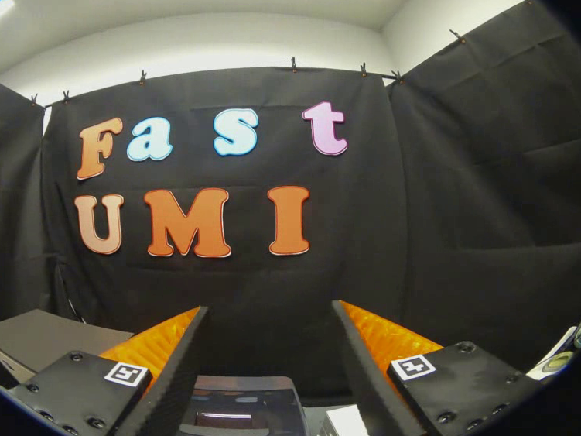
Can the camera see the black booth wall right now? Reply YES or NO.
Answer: YES.
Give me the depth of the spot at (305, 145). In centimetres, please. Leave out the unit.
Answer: 108.0
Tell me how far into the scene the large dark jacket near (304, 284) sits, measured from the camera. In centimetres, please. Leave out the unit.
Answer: Not in view.
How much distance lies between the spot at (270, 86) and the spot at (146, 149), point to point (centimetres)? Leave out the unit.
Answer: 70.5
